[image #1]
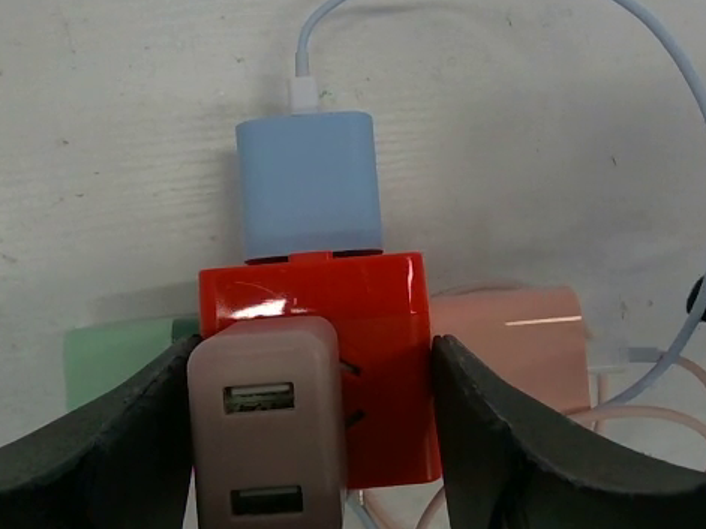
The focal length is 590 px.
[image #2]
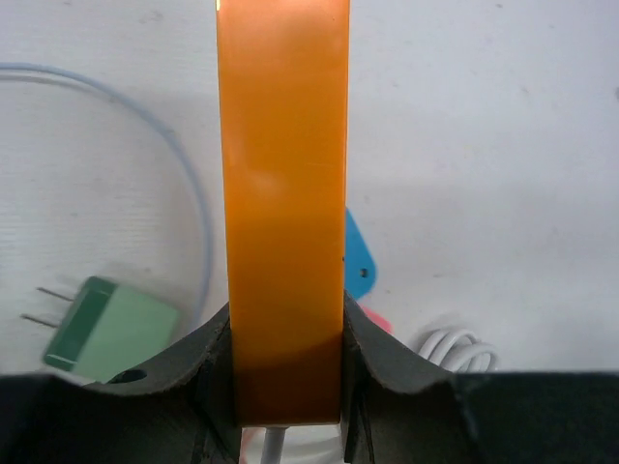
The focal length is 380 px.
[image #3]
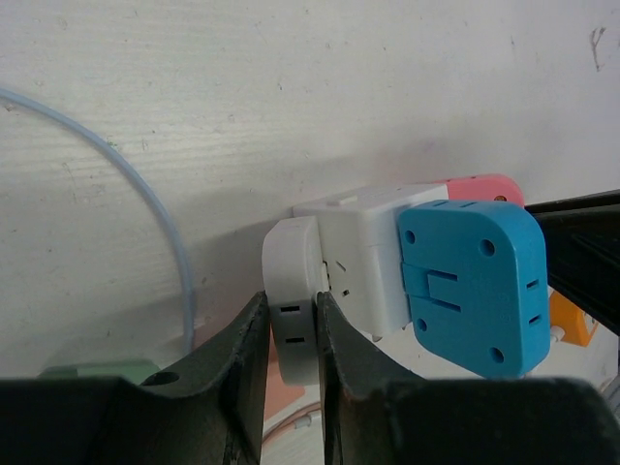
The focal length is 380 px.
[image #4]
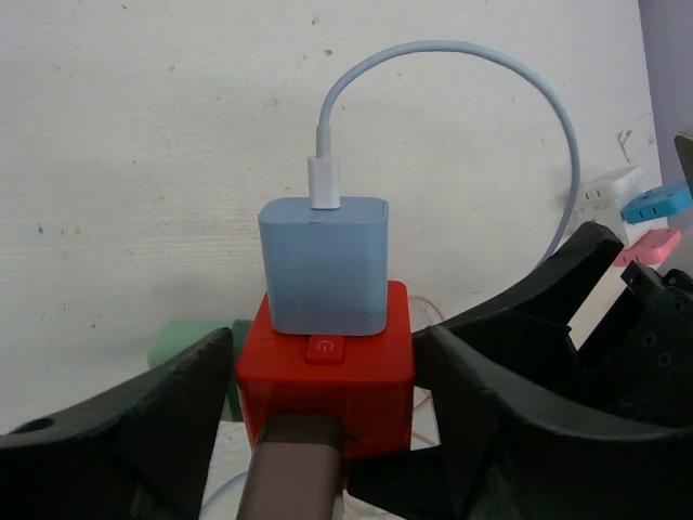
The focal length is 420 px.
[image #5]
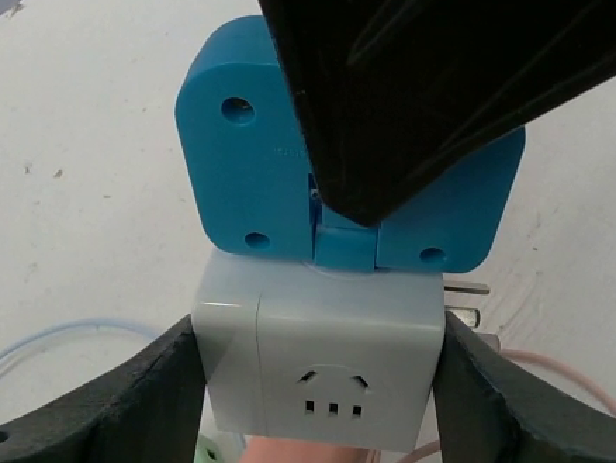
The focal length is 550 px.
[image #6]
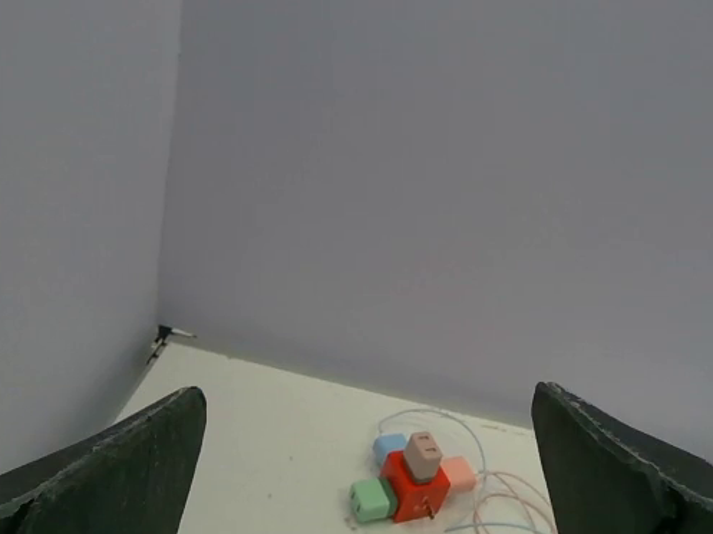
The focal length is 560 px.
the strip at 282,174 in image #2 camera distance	9.2 cm
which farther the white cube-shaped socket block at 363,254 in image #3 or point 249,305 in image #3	the white cube-shaped socket block at 363,254 in image #3
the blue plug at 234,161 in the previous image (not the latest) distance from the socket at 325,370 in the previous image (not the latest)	5.6 cm
